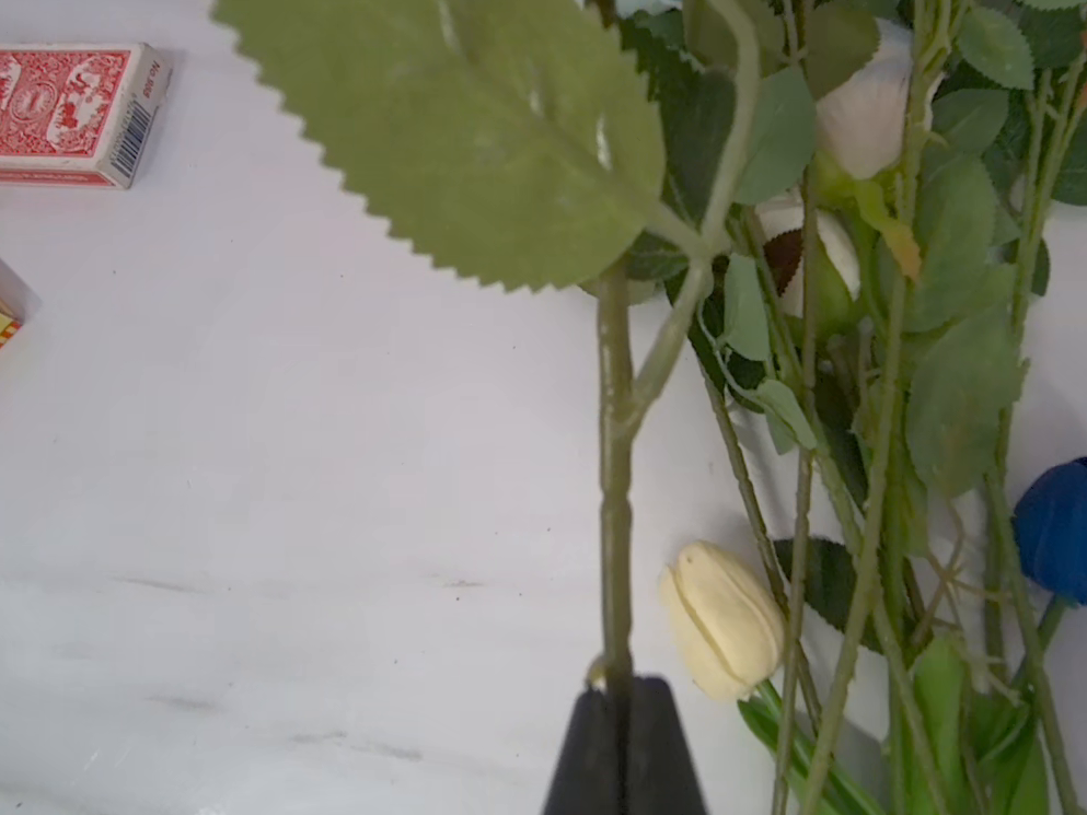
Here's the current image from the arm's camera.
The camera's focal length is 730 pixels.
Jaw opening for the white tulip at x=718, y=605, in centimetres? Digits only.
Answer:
3.2
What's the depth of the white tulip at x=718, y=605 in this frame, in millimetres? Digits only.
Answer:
225
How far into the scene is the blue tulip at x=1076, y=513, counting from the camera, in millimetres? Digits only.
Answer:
223
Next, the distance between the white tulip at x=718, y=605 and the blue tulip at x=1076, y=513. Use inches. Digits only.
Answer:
4.4
